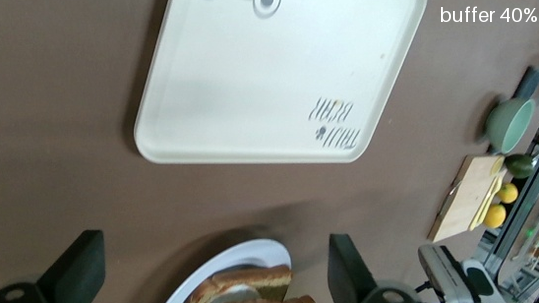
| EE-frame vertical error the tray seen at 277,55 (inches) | up by 3.9 |
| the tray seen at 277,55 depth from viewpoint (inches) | 16.0 |
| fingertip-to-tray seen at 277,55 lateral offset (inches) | right by 1.9 |
